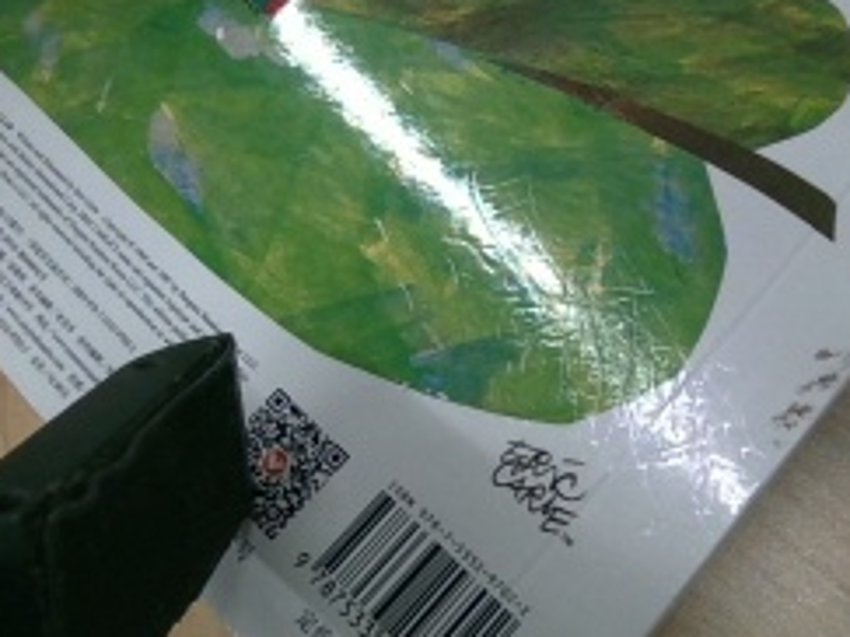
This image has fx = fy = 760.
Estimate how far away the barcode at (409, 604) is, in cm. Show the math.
Actual size ~ 1.2 cm
Endpoints: (383, 631), (452, 562)
Apparent size = sqrt((452 - 383)**2 + (631 - 562)**2) = 98 px
Depth = focal length * actual size / apparent size = 760 * 1.2 / 98 = 9.3 cm
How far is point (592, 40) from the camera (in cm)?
11.5
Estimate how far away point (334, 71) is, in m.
0.10
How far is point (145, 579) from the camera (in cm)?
6.8
